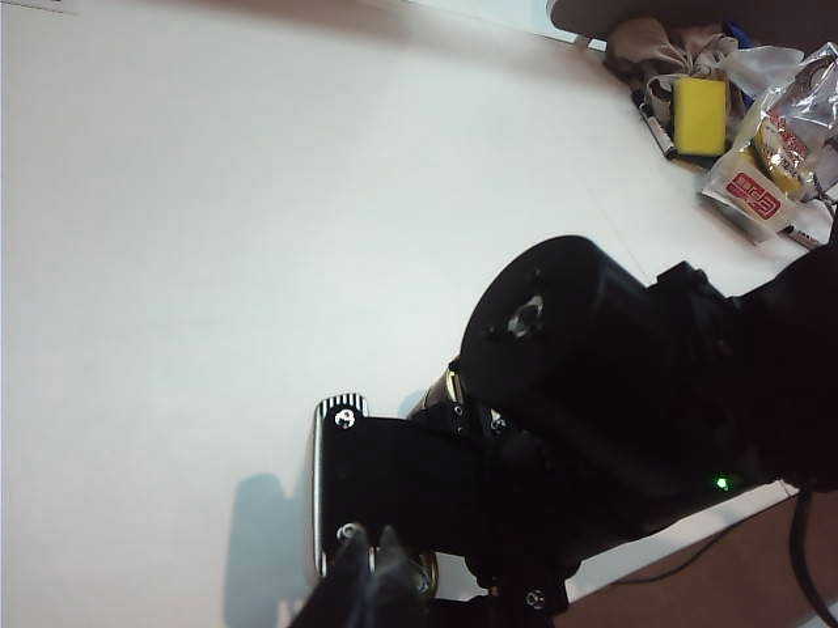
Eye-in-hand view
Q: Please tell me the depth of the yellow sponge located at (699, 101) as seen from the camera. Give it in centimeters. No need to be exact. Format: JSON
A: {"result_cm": 84}
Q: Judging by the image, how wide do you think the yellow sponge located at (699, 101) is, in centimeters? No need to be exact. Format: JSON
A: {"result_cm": 8}
